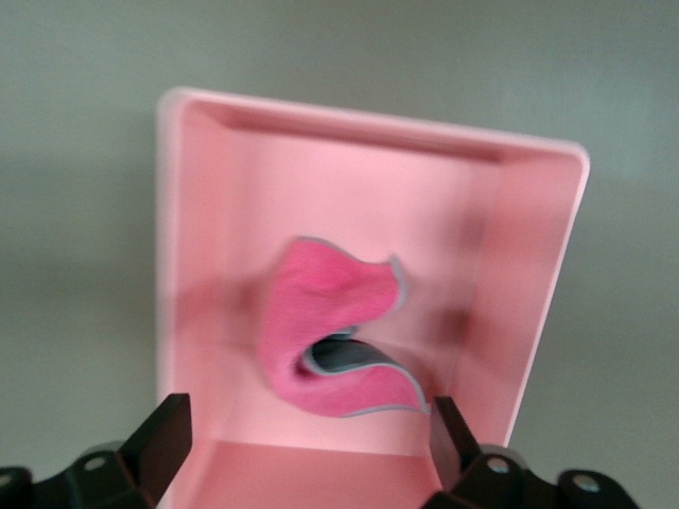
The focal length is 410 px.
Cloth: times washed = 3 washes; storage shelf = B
Prompt: What is the range offset of the point at [477, 419] behind the bin at [530, 297] in meters?
Response: Close to 0.056 m.

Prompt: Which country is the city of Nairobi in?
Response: Kenya

Prompt: camera to the cloth at [324, 330] distance pls
Give it in meters.
Response: 0.343 m or so.

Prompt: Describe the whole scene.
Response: A light pink, open-topped bin sits on a plain grey-green surface, seen from above. Inside it is a brighter pink cloth with a grey border and a dark grey underside. Two black gripper fingers reach in from the bottom edge, and the image is slightly blurry.

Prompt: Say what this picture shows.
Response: A pink cloth with grey edging lies inside a light pink plastic bin, with black gripper fingers at the bottom of the view.

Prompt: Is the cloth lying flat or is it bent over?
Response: The cloth is bent into a curve rather than lying flat.

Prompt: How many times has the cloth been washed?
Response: 3 washes

Prompt: The point at [46, 486] is how far from the camera in meters?
Response: The depth is 0.104 m.

